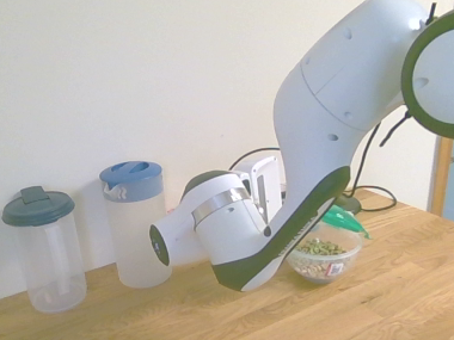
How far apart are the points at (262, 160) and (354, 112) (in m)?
0.350
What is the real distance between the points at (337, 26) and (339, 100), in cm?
7.0
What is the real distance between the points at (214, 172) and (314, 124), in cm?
22.1
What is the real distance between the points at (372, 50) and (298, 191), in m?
0.175
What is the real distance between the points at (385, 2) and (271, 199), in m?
0.449
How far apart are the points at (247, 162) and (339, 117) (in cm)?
35.0
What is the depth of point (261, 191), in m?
0.826
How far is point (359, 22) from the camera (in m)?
0.432
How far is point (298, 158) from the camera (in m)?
0.524
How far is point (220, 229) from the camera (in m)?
0.653
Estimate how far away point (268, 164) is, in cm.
82.1
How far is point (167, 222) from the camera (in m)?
0.708
